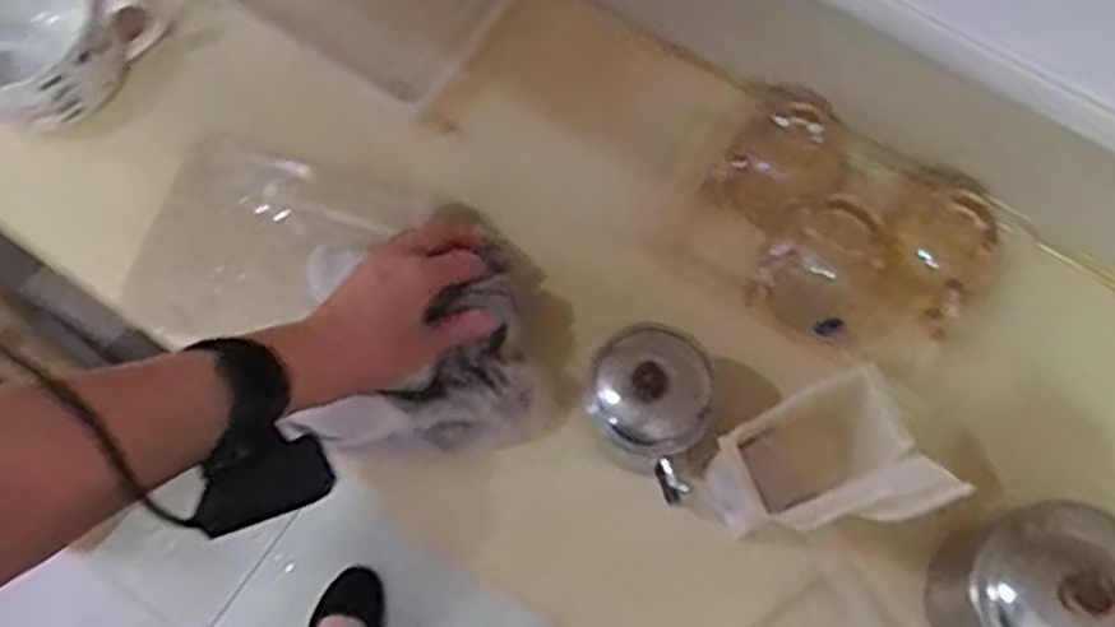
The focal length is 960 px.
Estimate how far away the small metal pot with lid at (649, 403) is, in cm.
60.0
